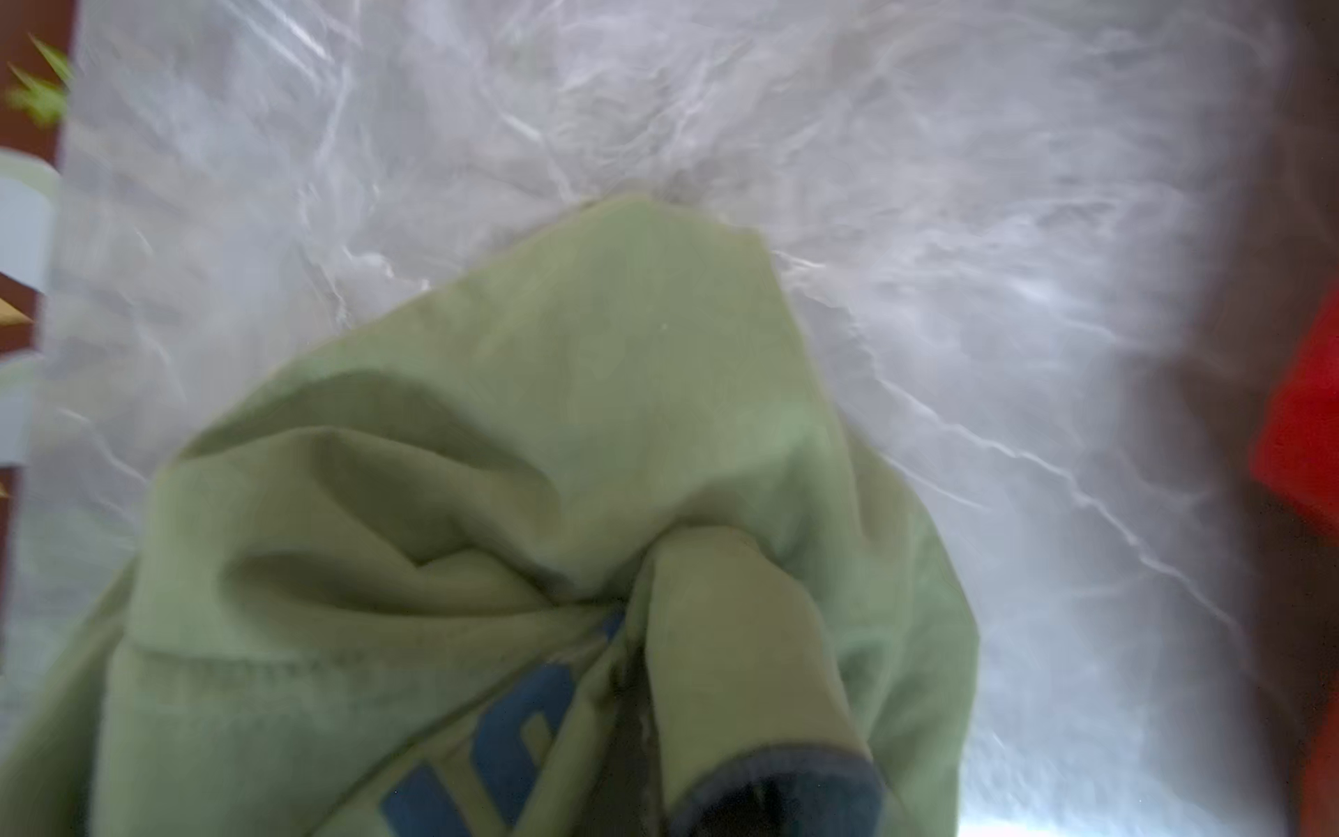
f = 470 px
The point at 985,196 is 0.0 centimeters above the table.
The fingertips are 4.5 centimeters off the table.
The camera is 14.1 centimeters above the table.
